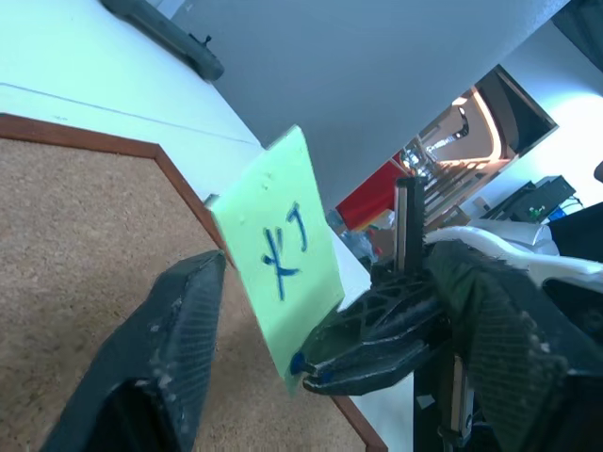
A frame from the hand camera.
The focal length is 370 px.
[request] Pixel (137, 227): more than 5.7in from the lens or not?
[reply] yep
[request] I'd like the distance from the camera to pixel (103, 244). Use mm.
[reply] about 184mm
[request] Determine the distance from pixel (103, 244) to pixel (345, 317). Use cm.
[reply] about 13.1cm
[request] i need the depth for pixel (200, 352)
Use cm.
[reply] about 7.6cm
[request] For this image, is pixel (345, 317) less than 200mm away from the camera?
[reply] yep
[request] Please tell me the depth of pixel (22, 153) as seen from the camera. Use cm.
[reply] about 18.2cm
